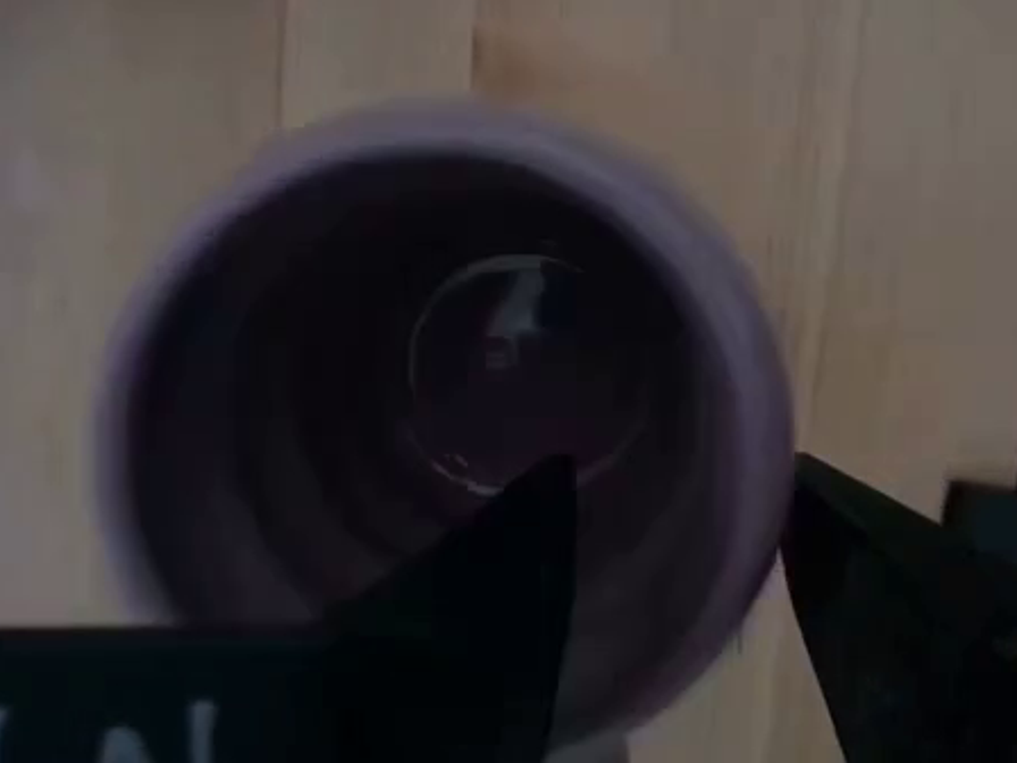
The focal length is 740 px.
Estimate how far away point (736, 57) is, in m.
0.19
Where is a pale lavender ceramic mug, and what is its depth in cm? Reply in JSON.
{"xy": [448, 300], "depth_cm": 16.4}
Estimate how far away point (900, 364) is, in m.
0.20
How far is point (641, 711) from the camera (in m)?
0.10
